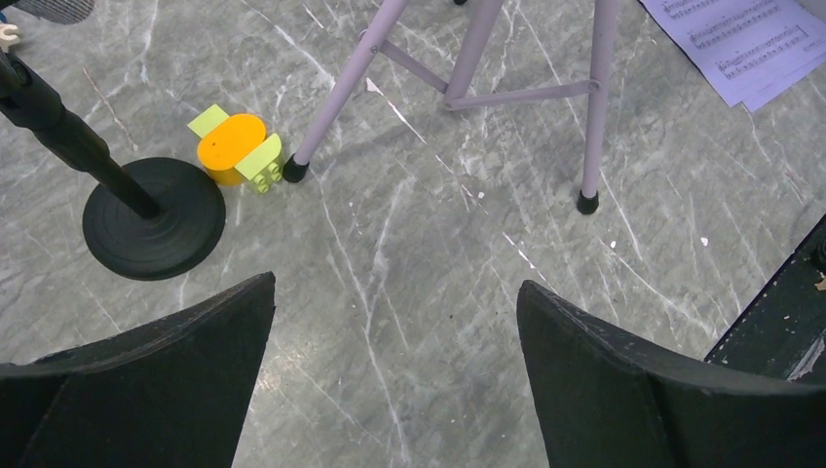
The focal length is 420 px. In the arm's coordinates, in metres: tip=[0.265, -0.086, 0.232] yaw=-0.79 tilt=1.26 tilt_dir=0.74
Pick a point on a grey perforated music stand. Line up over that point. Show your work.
Grey perforated music stand: at (374, 43)
Spot straight below the gripper: (371, 351)
Error right in the picture ≈ -0.012 m
Error up in the picture ≈ 0.182 m
Picture right, in the arm's axes = (cos(yaw), sin(yaw)) = (cos(-0.79), sin(-0.79)) = (0.704, -0.710)
Picture up, in the arm's axes = (-sin(yaw), cos(yaw)) = (0.710, 0.704)
Move = error right × picture right + error up × picture up = -0.012 × (0.704, -0.710) + 0.182 × (0.710, 0.704) = (0.121, 0.137) m
Goal = tip + move = (0.265, -0.086) + (0.121, 0.137) = (0.386, 0.051) m
Distance to move = √(0.121² + 0.137²) = 0.183 m
Lined up before the move (within 0.02 m)? 0.183 ≥ 0.02, so no
